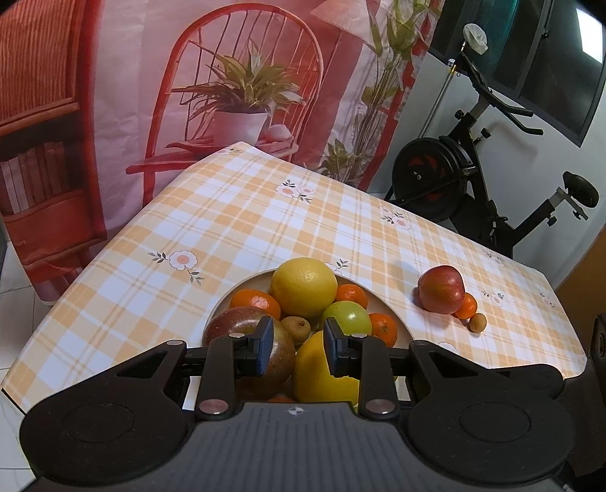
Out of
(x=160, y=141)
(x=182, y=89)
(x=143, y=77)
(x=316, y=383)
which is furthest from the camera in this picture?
(x=160, y=141)

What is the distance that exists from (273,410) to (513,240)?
139.9 centimetres

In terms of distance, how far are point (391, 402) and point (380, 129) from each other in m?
1.037

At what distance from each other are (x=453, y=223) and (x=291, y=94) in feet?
3.785

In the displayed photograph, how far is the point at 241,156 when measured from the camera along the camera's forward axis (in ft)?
1.669

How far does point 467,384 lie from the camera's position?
61 millimetres

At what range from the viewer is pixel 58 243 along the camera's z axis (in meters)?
0.402

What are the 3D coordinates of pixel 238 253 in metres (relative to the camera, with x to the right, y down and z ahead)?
(-0.065, -0.003, 0.312)

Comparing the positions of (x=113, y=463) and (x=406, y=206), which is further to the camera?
(x=406, y=206)

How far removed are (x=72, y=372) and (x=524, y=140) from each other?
1807 mm

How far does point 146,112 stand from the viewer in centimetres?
40.3

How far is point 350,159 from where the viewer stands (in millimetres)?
939

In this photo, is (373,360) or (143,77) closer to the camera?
(373,360)

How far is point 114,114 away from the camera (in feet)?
1.181

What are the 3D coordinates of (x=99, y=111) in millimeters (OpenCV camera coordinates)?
(-322, -236, 331)

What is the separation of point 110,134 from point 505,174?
1697 millimetres

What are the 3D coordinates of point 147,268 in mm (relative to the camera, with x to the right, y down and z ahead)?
(-151, 13, 258)

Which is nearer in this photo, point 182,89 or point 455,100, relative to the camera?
point 182,89

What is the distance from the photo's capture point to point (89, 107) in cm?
31.3

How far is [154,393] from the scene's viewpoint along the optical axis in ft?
0.204

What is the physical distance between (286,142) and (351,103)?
25.4 centimetres

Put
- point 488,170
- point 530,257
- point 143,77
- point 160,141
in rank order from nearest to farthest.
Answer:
point 143,77 < point 160,141 < point 530,257 < point 488,170

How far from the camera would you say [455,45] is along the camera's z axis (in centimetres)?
121.3
